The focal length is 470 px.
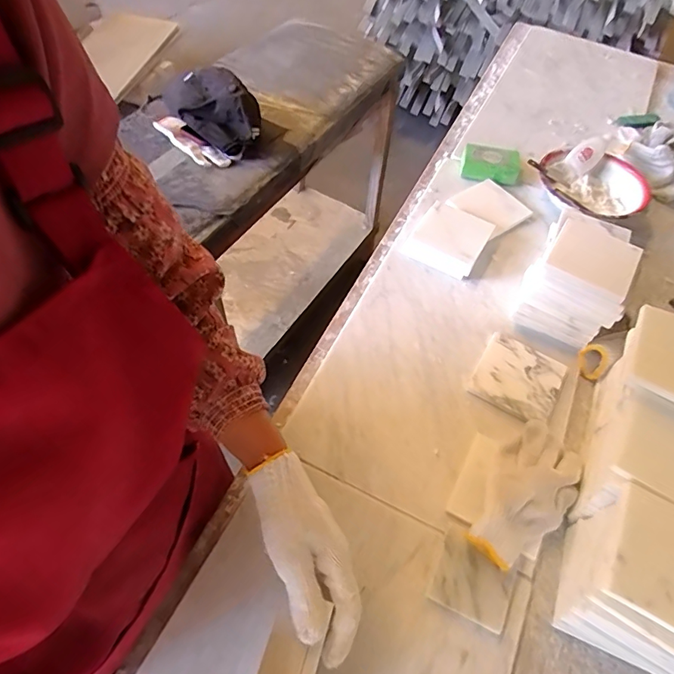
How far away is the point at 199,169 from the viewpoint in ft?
2.93

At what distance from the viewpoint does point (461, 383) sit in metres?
0.60

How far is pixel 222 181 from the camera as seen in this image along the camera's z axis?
2.918 feet

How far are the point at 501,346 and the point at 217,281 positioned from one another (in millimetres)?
391

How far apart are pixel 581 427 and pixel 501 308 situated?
0.606ft

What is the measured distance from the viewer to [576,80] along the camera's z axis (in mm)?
1035

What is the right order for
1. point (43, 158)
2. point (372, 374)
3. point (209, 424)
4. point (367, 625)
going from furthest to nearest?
point (372, 374) → point (367, 625) → point (209, 424) → point (43, 158)

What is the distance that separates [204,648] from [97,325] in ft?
1.17

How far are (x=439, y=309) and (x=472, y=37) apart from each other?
1931 millimetres

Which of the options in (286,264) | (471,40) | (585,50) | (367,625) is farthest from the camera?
(471,40)

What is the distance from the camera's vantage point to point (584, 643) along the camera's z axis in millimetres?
466

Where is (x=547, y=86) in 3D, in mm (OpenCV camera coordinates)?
(461, -549, 1032)

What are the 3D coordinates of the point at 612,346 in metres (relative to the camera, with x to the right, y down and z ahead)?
(0.352, 0.012, 0.601)

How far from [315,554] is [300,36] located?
133.0 centimetres

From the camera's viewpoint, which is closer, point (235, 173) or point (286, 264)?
point (235, 173)

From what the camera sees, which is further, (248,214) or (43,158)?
(248,214)

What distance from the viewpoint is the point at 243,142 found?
3.050 feet

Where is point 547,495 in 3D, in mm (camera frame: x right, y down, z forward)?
(220, 166, 490)

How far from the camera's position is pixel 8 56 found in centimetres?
20.0

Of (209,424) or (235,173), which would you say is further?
(235,173)

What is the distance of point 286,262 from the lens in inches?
62.79

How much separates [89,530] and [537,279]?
1.859 feet

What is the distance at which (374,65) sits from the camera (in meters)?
1.18
